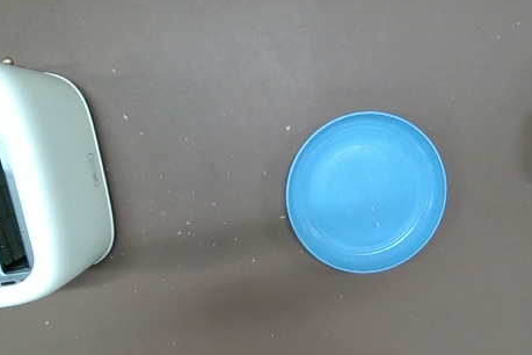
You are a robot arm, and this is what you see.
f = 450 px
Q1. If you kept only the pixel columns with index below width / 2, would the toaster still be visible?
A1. yes

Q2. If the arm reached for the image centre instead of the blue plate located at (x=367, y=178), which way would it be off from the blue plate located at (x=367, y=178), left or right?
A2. left

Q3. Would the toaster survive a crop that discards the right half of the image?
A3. yes

